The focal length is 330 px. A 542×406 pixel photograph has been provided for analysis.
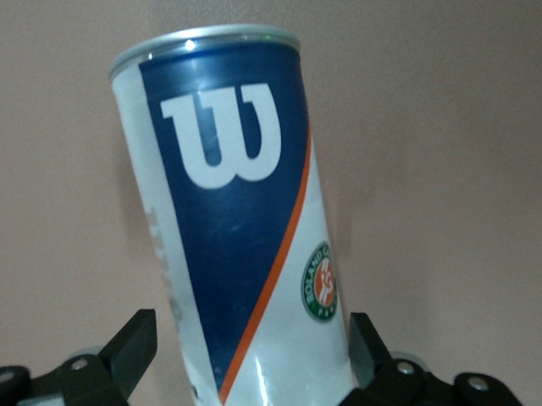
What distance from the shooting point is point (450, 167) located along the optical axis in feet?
0.581

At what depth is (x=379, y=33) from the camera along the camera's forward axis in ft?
0.549

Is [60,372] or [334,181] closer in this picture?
[60,372]

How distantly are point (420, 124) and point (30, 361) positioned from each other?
264 millimetres

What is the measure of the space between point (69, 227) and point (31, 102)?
0.070 meters

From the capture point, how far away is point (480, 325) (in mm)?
190

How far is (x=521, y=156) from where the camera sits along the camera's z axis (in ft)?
0.577

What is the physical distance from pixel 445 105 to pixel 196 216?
14.5 centimetres

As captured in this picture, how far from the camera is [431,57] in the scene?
0.554 ft

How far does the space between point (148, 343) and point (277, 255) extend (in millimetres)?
78

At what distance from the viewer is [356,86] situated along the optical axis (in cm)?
17.1

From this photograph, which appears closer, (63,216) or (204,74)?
(204,74)

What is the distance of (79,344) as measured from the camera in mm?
194

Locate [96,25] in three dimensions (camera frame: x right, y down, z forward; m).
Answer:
(-0.092, -0.094, 0.168)

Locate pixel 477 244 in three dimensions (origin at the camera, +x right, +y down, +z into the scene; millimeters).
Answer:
(114, 22, 183)

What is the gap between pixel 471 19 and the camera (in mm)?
166

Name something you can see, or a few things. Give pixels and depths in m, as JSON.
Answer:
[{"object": "can", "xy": [233, 219], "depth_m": 0.104}]
